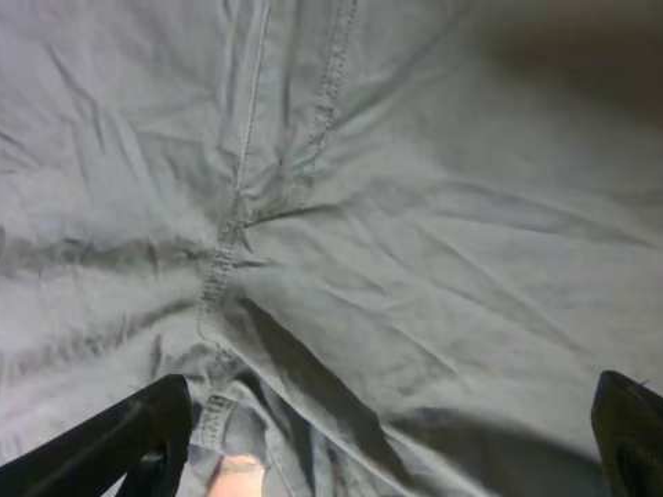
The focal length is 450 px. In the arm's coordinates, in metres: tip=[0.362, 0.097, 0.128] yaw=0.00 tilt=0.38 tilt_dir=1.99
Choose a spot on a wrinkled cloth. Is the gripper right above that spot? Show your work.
Wrinkled cloth: at (475, 236)
Spot straight below the gripper: (433, 293)
Error right in the image ≈ 0.021 m
Error up in the image ≈ 0.029 m
Image right, in the arm's axes = (cos(yaw), sin(yaw)) = (cos(0.00), sin(0.00)) = (1.000, 0.000)
Image up, in the arm's axes = (-sin(yaw), cos(yaw)) = (0.000, 1.000)
Move = error right · image right + error up · image up = 0.021 · (1.000, 0.000) + 0.029 · (0.000, 1.000) = (0.021, 0.029) m
Target = tip + move = (0.362, 0.097) + (0.021, 0.029) = (0.383, 0.126) m
Distance to move = √(0.021² + 0.029²) = 0.036 m
Lined up (within 0.02 m)? 0.036 ≥ 0.02, so no
